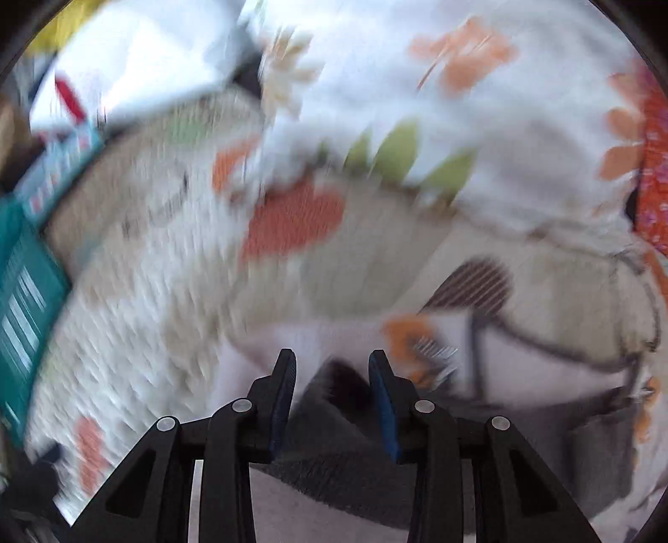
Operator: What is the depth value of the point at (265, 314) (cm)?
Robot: The point at (265, 314) lies at roughly 17.5 cm from the camera.
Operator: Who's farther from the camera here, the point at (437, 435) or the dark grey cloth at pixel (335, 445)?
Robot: Comparing the point at (437, 435) with the dark grey cloth at pixel (335, 445), the object at greater depth is the dark grey cloth at pixel (335, 445).
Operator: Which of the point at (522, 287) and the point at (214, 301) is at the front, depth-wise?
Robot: Of the point at (214, 301) and the point at (522, 287), the one nearer the lens is the point at (522, 287).
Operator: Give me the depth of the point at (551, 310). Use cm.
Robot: The point at (551, 310) lies at roughly 13.6 cm from the camera.
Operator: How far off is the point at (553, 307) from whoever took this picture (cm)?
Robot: The point at (553, 307) sits 13.6 cm from the camera.
